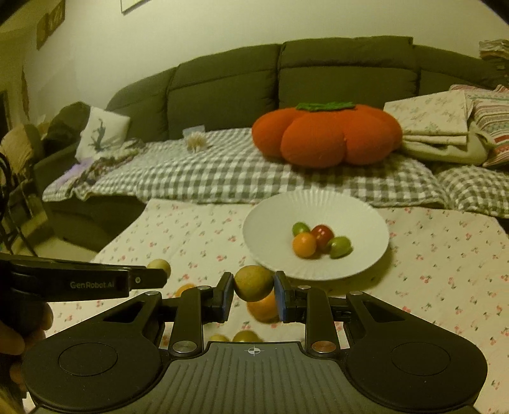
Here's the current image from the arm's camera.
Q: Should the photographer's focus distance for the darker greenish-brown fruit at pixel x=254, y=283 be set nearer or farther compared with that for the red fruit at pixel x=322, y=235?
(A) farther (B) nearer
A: B
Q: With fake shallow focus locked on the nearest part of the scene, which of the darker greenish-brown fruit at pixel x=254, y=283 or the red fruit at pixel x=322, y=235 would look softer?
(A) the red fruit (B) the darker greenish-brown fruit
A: A
